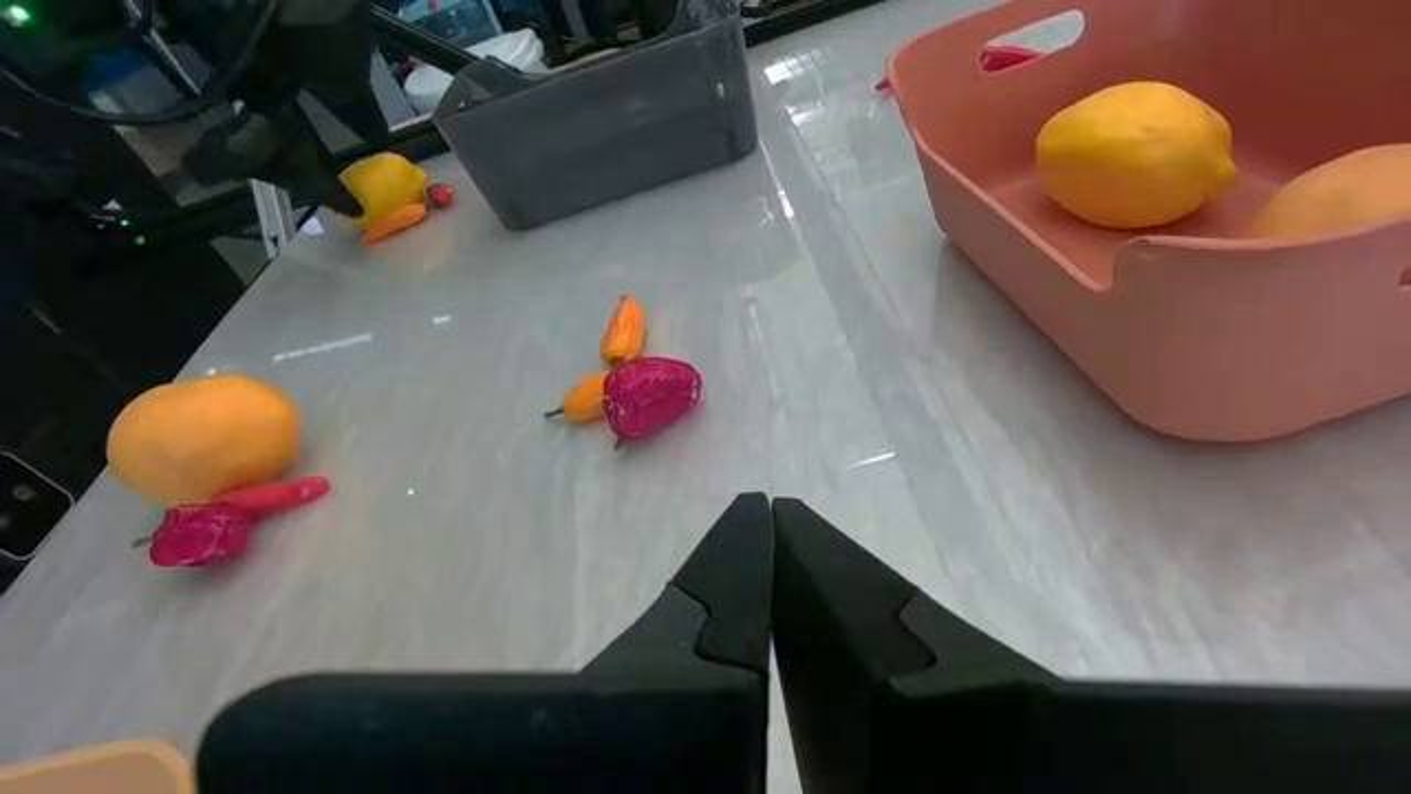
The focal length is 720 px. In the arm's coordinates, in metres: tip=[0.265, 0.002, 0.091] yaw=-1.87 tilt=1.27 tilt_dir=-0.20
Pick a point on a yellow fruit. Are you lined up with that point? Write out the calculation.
Yellow fruit: at (1134, 144)
Where the gripper would land, going straight down: (889, 790)
Gap right in the picture: about 0.139 m
Gap up in the picture: about 0.195 m
Picture right, in the arm's axes = (cos(yaw), sin(yaw)) = (cos(-1.87), sin(-1.87)) = (-0.295, -0.956)
Picture up, in the arm's axes = (-sin(yaw), cos(yaw)) = (0.956, -0.295)
Move = gap right * picture right + gap up * picture up = 0.139 * (-0.295, -0.956) + 0.195 * (0.956, -0.295) = (0.145, -0.190) m
New position = tip + move = (0.265, 0.002) + (0.145, -0.190) = (0.410, -0.188) m
Distance to move = sqrt(0.145^2 + (-0.190)^2) = 0.239 m
Lined up (within 0.02 m)? 0.239 >= 0.02, so no
